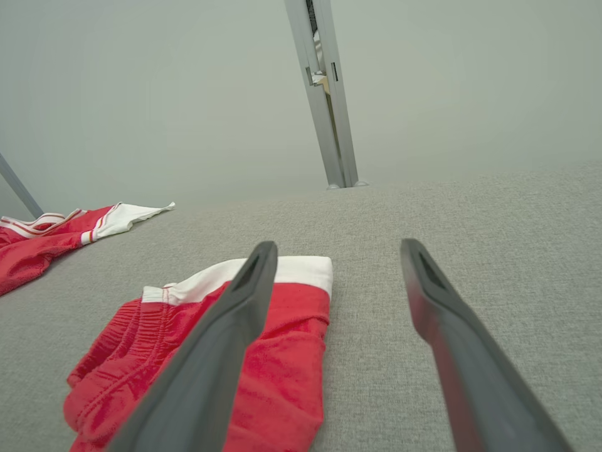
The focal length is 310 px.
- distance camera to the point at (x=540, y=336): 178 mm
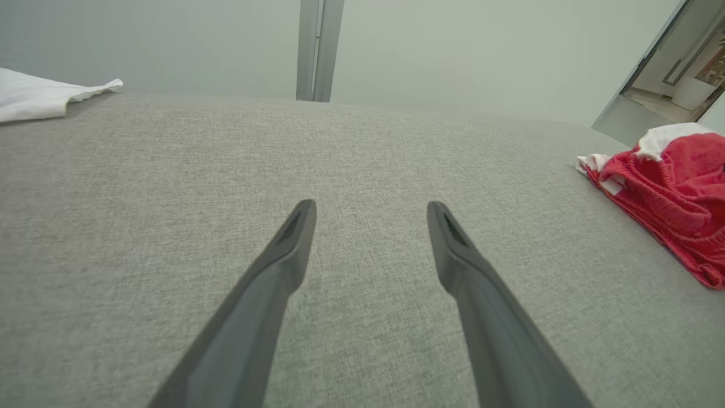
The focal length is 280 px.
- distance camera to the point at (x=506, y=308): 64 mm
